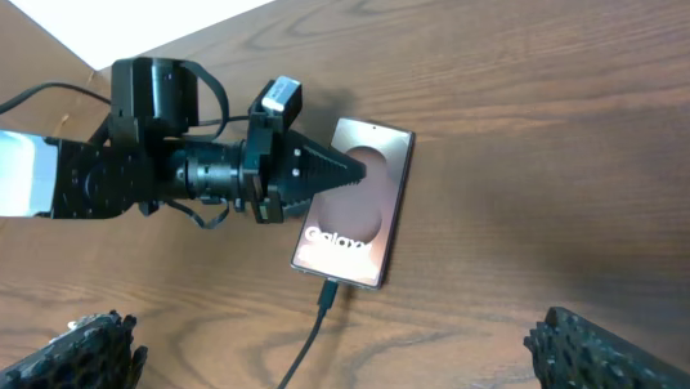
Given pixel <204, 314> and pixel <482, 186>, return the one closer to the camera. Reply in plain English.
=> Looks like pixel <482, 186>.
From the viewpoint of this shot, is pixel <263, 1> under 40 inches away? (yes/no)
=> yes
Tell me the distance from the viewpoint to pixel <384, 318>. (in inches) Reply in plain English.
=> About 13.3 inches.
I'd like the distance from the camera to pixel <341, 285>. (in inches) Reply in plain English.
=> 14.6 inches from the camera.
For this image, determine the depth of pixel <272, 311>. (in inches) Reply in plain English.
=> 15.3 inches from the camera.
